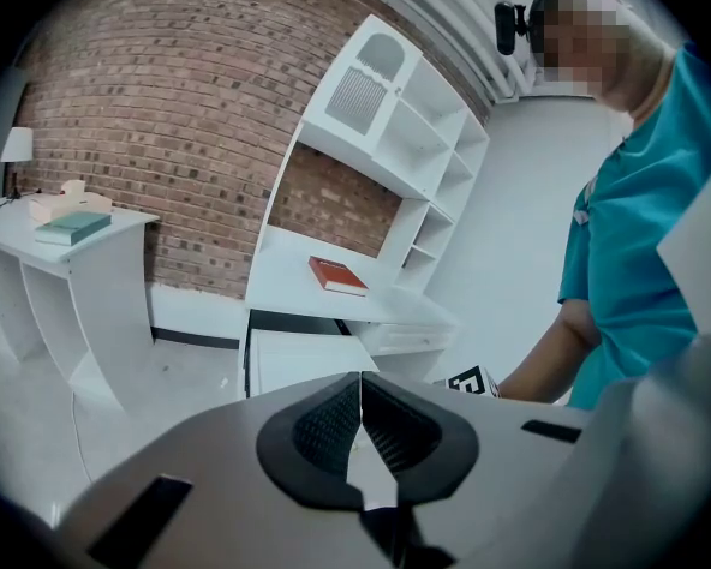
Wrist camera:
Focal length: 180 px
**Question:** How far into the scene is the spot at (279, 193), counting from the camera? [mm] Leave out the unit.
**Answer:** 828

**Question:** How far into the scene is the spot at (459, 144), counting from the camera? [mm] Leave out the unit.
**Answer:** 991

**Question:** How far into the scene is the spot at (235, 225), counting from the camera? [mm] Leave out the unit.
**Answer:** 808

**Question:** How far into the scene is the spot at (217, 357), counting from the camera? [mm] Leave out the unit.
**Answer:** 929

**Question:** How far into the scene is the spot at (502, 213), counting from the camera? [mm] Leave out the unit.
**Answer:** 837

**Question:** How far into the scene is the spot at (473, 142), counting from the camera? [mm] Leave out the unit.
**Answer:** 911

